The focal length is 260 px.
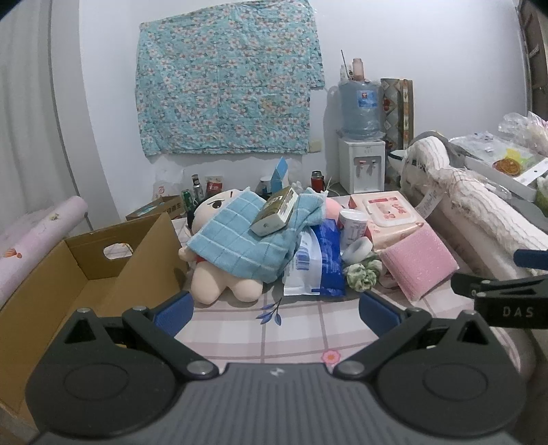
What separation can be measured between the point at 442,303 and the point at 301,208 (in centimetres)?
24.3

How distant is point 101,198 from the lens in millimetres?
1321

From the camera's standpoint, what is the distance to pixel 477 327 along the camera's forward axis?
6.7 centimetres

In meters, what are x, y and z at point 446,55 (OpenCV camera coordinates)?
(1.347, -1.406, 1.296)

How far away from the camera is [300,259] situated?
334 millimetres

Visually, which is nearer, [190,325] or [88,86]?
[190,325]

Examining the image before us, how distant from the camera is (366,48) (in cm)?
137.4

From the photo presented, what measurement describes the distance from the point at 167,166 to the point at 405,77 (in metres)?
1.937

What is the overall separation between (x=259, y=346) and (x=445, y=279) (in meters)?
0.286

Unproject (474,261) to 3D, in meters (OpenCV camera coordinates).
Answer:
(0.313, 0.042, 0.312)

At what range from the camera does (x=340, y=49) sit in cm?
140.3

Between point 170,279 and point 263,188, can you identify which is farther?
point 263,188

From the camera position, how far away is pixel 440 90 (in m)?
1.452

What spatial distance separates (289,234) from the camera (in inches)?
13.57

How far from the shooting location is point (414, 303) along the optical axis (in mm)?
293

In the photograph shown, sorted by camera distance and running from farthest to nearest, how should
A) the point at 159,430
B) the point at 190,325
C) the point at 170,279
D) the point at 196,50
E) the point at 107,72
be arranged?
the point at 196,50
the point at 107,72
the point at 170,279
the point at 190,325
the point at 159,430

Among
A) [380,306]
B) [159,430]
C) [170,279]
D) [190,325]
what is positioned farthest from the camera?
[170,279]

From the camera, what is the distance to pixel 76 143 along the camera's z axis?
1.137m

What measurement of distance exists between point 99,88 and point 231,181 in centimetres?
121.6

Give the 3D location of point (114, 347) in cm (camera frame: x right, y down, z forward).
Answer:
(-4.9, 3.4, 6.1)

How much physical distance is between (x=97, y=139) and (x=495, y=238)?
173.4cm

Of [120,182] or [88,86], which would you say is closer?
[88,86]

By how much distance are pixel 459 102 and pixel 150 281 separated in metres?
2.315
